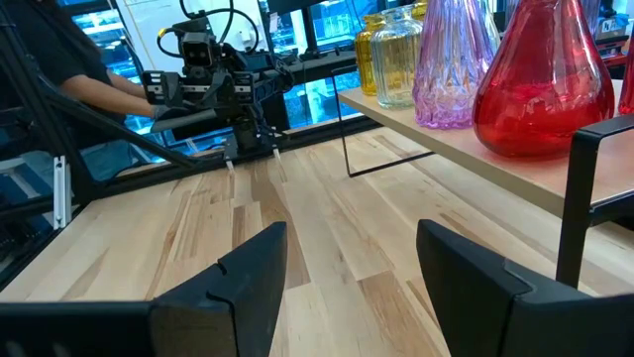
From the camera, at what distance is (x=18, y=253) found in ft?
8.042

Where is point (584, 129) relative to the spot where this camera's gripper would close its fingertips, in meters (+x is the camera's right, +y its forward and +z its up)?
(0.093, 0.016, 0.038)

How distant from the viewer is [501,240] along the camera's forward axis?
34.2cm

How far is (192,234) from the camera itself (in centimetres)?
48.1

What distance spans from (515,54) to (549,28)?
0.70 inches

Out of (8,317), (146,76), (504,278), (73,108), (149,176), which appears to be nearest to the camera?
(8,317)

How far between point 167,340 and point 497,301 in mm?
59

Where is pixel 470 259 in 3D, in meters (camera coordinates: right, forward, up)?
(0.034, 0.075, -0.019)

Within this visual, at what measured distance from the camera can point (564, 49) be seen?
163mm

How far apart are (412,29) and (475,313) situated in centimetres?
30.9

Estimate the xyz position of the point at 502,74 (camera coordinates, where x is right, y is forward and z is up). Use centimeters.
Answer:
(10.1, 17.9, 5.9)

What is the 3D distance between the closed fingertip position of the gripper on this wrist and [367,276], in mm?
241

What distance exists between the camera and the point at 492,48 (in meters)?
0.240

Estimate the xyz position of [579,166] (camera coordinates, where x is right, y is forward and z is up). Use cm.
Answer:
(10.5, 13.0, 0.5)

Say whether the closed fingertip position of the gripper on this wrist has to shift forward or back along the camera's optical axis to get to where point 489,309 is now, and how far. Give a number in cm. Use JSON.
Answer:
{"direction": "back", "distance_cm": 4.3}

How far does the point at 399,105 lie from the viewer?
34.0cm

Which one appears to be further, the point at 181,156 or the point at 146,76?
the point at 181,156

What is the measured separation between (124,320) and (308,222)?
41.7 centimetres

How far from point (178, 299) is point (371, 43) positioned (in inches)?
13.42

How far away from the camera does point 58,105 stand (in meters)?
0.615

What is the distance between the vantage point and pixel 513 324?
0.059 meters

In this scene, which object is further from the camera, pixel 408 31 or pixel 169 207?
pixel 169 207

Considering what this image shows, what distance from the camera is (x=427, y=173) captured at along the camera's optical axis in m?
0.520

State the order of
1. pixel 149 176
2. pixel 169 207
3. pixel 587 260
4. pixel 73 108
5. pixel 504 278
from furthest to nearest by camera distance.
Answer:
pixel 149 176 > pixel 73 108 > pixel 169 207 > pixel 587 260 > pixel 504 278

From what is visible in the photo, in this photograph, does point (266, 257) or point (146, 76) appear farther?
point (146, 76)

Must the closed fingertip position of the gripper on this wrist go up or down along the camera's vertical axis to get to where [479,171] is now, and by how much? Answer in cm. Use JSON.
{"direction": "up", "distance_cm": 2.4}

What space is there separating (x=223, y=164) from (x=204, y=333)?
72.0cm
